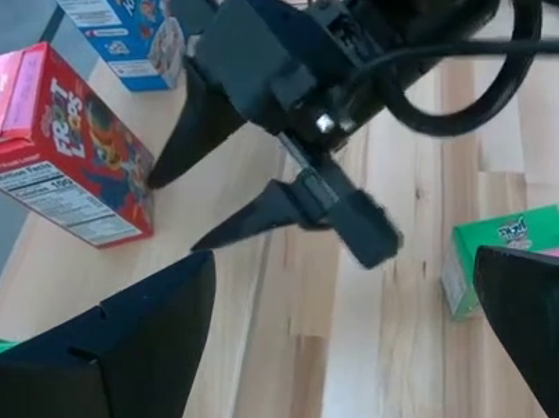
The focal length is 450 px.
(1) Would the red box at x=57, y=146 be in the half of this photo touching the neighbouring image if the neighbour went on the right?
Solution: no
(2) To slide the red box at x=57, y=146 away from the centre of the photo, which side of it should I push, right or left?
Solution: right
